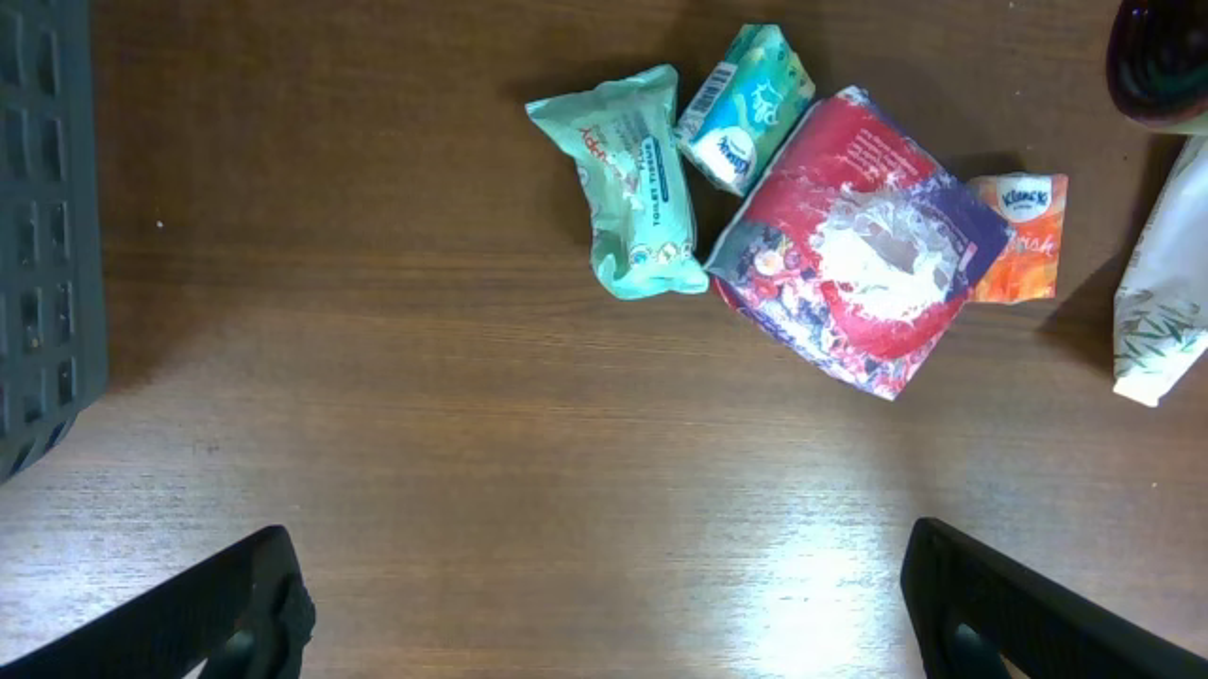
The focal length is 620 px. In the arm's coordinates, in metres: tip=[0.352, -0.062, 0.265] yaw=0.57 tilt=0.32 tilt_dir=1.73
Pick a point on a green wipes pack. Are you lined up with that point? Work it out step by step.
Green wipes pack: at (606, 123)
Where the gripper would land: (540, 324)
Offset right in the picture ≈ 0.033 m
Offset up in the picture ≈ 0.108 m
Picture right, in the arm's axes = (cos(yaw), sin(yaw)) = (cos(0.57), sin(0.57)) = (0.842, 0.540)
Picture up, in the arm's axes = (-sin(yaw), cos(yaw)) = (-0.540, 0.842)
Move = offset right * picture right + offset up * picture up = 0.033 * (0.842, 0.540) + 0.108 * (-0.540, 0.842) = (-0.031, 0.109) m
Target = tip + move = (0.352, -0.062) + (-0.031, 0.109) = (0.321, 0.047) m
Distance to move = sqrt((-0.031)^2 + 0.109^2) = 0.113 m
Lined up (within 0.02 m)? 0.113 >= 0.02, so no
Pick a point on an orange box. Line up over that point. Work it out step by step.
Orange box: at (1025, 197)
Where the gripper would land: (540, 324)
Offset right in the picture ≈ 0.290 m
Offset up in the picture ≈ 0.079 m
Picture right, in the arm's axes = (cos(yaw), sin(yaw)) = (cos(0.57), sin(0.57)) = (0.842, 0.540)
Picture up, in the arm's axes = (-sin(yaw), cos(yaw)) = (-0.540, 0.842)
Move = offset right * picture right + offset up * picture up = 0.290 * (0.842, 0.540) + 0.079 * (-0.540, 0.842) = (0.202, 0.223) m
Target = tip + move = (0.352, -0.062) + (0.202, 0.223) = (0.554, 0.161) m
Distance to move = sqrt(0.202^2 + 0.223^2) = 0.301 m
Lined up before moving (within 0.02 m)? 0.301 >= 0.02, so no
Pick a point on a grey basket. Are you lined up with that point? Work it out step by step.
Grey basket: at (51, 300)
Where the gripper would land: (540, 324)
Offset right in the picture ≈ -0.226 m
Offset up in the picture ≈ 0.019 m
Picture right, in the arm's axes = (cos(yaw), sin(yaw)) = (cos(0.57), sin(0.57)) = (0.842, 0.540)
Picture up, in the arm's axes = (-sin(yaw), cos(yaw)) = (-0.540, 0.842)
Move = offset right * picture right + offset up * picture up = -0.226 * (0.842, 0.540) + 0.019 * (-0.540, 0.842) = (-0.201, -0.106) m
Target = tip + move = (0.352, -0.062) + (-0.201, -0.106) = (0.151, -0.168) m
Distance to move = sqrt((-0.201)^2 + (-0.106)^2) = 0.227 m
Lined up (within 0.02 m)? 0.227 >= 0.02, so no
